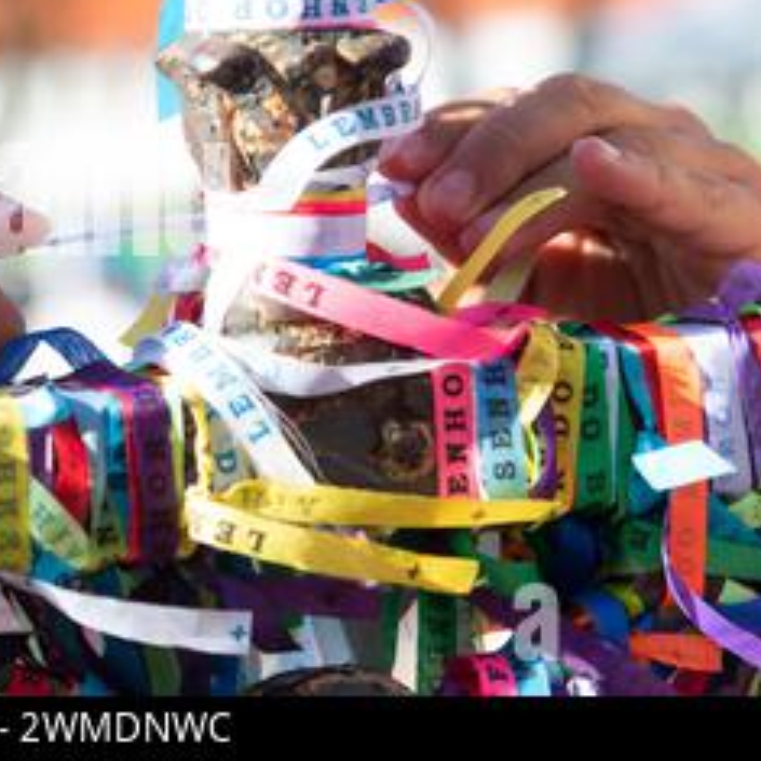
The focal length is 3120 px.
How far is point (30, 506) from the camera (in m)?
0.878
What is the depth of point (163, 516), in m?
0.892
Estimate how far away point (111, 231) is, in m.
0.954
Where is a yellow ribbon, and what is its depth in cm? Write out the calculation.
Pixel: (497, 244)
Edge pixels: (438, 306), (548, 189)
Span in the image = √((548 − 438)² + (306 − 189)²) = 161 px
Actual span ≈ 4.8 cm
Depth = focal length × actual span ÷ span in the image = 3120 × 4.8 ÷ 161 = 93.0 cm
